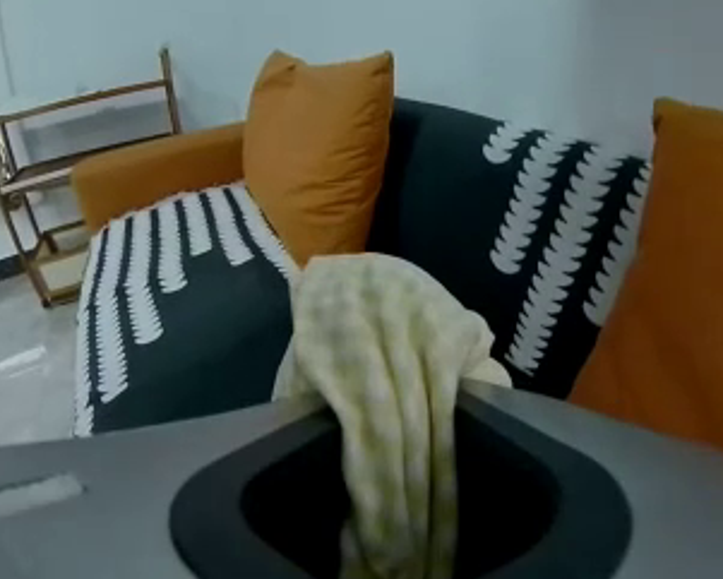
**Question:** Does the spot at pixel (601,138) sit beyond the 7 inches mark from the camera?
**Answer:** yes

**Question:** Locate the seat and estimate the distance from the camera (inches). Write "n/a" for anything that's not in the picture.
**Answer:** (174,294), 24.4 inches

